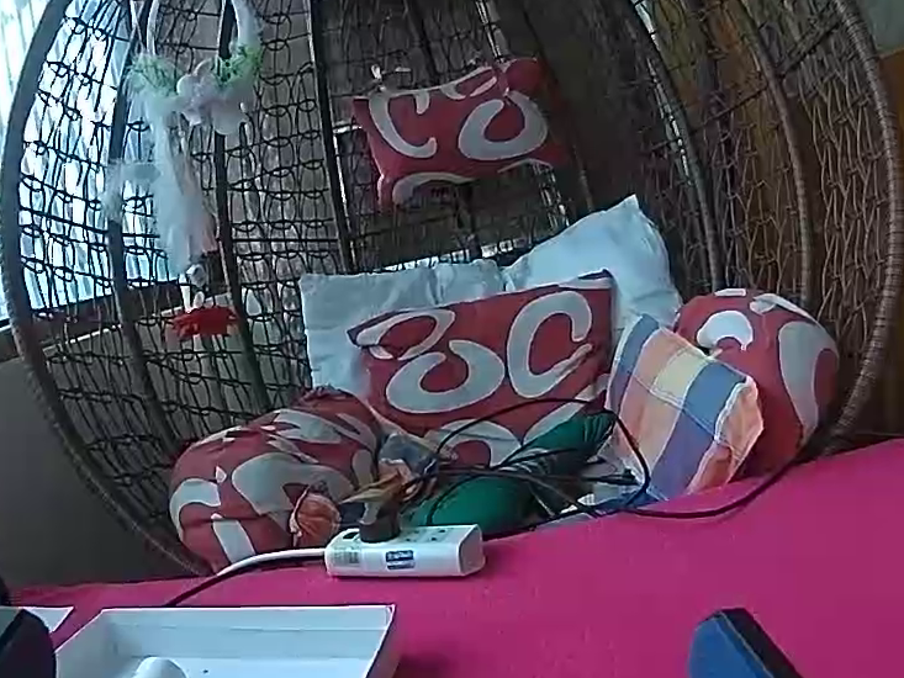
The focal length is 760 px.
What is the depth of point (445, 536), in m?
0.598
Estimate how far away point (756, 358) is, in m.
0.597
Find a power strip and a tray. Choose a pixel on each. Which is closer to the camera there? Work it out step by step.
Power strip: at (443, 549), depth ≈ 58.0 cm
Tray: at (238, 655), depth ≈ 52.7 cm
Comparison: 52.7 < 58.0
Closer: tray
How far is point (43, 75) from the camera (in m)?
0.768
